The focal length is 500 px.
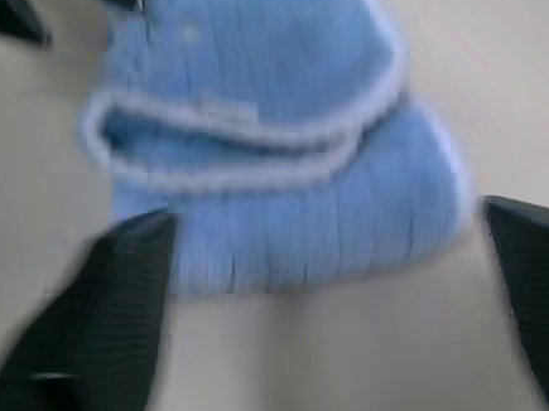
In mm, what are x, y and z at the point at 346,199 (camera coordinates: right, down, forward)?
(23, -2, 161)

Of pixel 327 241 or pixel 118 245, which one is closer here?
pixel 118 245

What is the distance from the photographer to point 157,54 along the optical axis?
0.200 m

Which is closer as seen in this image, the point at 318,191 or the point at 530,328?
the point at 530,328

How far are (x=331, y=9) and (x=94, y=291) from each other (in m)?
0.189

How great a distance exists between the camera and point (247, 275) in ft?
0.510

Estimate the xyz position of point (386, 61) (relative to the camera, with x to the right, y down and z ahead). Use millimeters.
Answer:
(44, -56, 192)

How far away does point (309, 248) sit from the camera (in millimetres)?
157

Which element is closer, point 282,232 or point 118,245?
point 118,245

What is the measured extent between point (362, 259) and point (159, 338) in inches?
3.49

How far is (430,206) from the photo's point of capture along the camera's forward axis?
162 mm

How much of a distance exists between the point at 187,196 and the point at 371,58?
3.64 inches

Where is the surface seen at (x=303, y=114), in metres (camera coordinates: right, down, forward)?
(0.011, -0.033, 0.179)

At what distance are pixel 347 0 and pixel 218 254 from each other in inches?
5.40

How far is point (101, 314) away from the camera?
2.58 inches

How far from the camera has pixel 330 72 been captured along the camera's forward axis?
0.639 ft

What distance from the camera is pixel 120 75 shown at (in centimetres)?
19.0

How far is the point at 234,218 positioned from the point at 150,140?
43mm

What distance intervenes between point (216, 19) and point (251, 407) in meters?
0.161

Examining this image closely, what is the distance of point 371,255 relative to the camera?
162mm

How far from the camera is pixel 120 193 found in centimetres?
17.0
